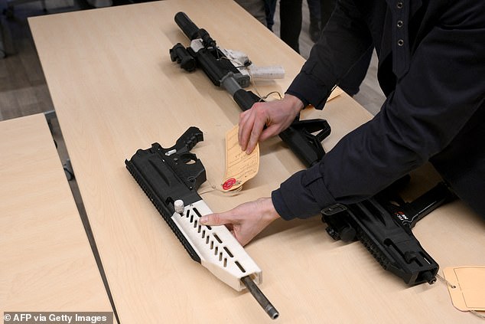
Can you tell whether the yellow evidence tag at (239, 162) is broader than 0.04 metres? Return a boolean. true
